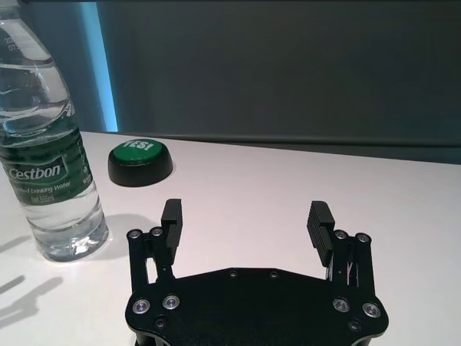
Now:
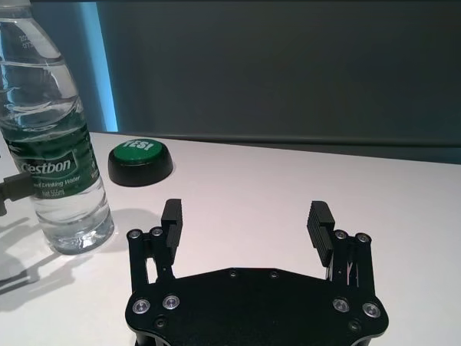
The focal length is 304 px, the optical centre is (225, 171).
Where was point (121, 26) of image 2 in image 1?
[120, 26]
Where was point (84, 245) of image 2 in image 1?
[77, 252]
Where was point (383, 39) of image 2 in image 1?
[385, 38]
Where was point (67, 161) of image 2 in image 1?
[57, 166]
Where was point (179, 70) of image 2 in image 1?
[179, 70]
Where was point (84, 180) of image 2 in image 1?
[76, 185]
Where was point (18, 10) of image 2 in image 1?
[4, 11]
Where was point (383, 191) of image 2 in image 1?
[386, 195]
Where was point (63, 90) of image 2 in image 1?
[52, 94]
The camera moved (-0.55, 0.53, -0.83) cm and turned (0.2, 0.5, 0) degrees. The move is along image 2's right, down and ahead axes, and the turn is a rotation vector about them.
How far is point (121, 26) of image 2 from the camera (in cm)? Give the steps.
Same point in image 1: (120, 26)
Lens distortion: small
With the camera's turn undone = (120, 26) rotated by (-0.2, -0.5, 0) degrees = (117, 27)
Parallax in x = 117 - 121 = -4 px, too small to triangulate
Depth by eye ≈ 64.6 cm
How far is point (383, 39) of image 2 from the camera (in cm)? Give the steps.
Same point in image 1: (385, 38)
Lens distortion: small
With the camera's turn undone = (385, 38) rotated by (-0.2, -0.5, 0) degrees = (381, 40)
Parallax in x = 381 - 383 = -2 px, too small to triangulate
Depth by eye ≈ 61.2 cm
